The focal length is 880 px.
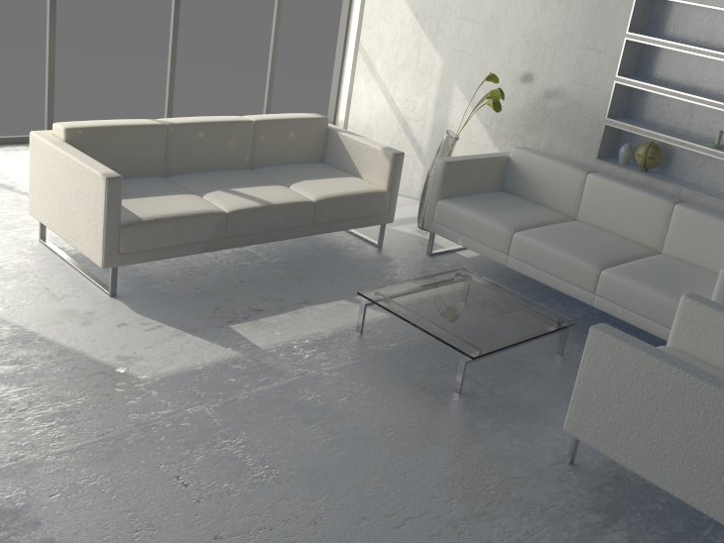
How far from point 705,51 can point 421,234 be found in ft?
6.58

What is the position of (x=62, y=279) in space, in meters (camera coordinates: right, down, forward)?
(-1.43, 0.04, 4.24)

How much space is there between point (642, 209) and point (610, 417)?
6.73 feet

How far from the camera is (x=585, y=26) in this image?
5.19 metres

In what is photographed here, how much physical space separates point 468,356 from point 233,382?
0.97 metres

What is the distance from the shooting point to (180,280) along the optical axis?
443 centimetres

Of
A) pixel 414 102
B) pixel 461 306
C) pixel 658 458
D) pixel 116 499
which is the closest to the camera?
pixel 116 499

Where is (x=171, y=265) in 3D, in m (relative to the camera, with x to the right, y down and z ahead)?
(-0.99, -0.03, 4.60)

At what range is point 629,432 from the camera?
10.0 ft

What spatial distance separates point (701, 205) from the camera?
4.83 metres

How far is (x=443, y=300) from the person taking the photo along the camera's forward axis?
418 centimetres

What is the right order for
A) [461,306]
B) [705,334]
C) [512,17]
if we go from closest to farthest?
[705,334] → [461,306] → [512,17]

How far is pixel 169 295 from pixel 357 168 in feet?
5.20

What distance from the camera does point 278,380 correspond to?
143 inches

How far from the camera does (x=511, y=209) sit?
16.7 ft

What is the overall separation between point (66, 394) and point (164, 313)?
0.81m

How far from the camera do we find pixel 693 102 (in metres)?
4.76

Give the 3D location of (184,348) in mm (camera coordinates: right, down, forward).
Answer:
(-754, 327, 3781)

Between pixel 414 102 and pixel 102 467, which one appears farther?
pixel 414 102

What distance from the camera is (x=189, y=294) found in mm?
4289

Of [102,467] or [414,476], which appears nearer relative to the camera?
[102,467]

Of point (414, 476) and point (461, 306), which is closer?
point (414, 476)

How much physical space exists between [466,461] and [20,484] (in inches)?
60.5
